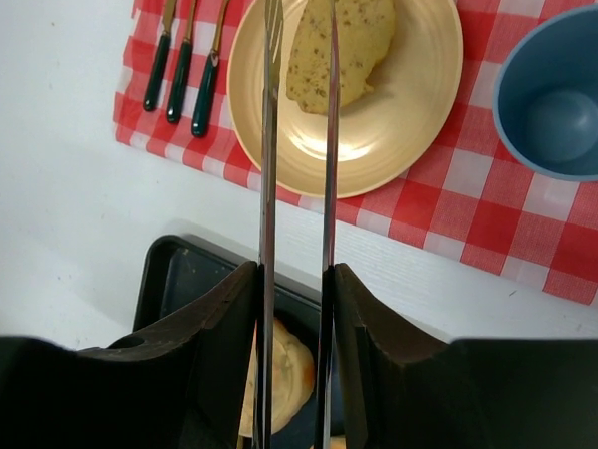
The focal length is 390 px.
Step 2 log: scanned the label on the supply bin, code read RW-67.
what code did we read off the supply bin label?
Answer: RW-67
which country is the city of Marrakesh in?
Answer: Morocco
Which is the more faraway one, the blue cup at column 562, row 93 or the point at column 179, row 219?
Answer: When the blue cup at column 562, row 93 and the point at column 179, row 219 are compared by camera distance, the farther is the point at column 179, row 219.
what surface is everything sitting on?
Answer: White tabletop, partly covered by a checked cloth
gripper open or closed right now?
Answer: It's open, with a clear gap between the two metal fingers.
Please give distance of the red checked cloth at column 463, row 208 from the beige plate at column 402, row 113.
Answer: Taking depth into account, the red checked cloth at column 463, row 208 and the beige plate at column 402, row 113 are 8.6 centimetres apart.
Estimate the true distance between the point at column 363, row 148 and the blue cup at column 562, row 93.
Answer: The point at column 363, row 148 and the blue cup at column 562, row 93 are 14.2 centimetres apart.
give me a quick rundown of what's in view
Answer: Two long metal gripper fingers reach over a beige plate holding a yellowish, speckled piece of food. The plate sits on a red and white checked cloth with a blue cup to the right and green-handled cutlery to the left. Below is a dark tray with a pale round item in it, partly hidden by the gripper.
